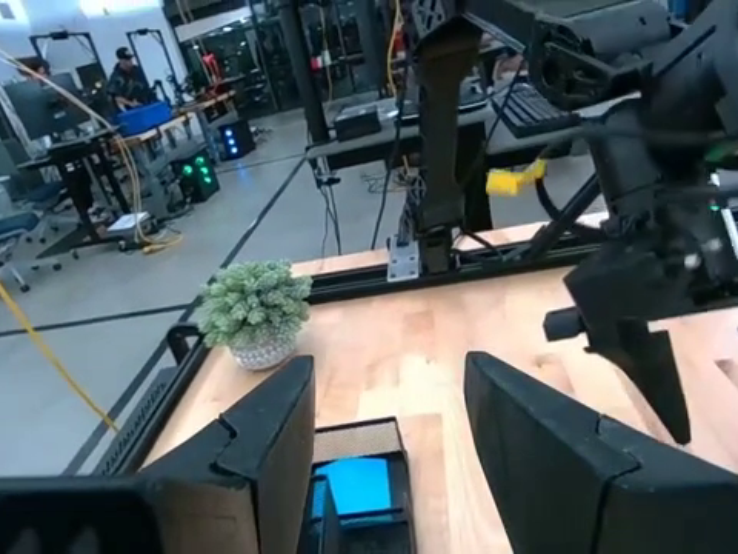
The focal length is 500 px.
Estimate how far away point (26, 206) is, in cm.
470.4
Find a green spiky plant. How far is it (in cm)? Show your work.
Location: (254, 307)
Endpoints: (202, 304), (308, 304)
Apparent size = 308 - 202 = 106 px
True size ~ 14.1 cm
Depth = focal length * true size / apparent size = 500 * 14.1 / 106 = 66.5 cm
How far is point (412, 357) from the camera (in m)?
0.638
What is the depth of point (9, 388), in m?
2.687
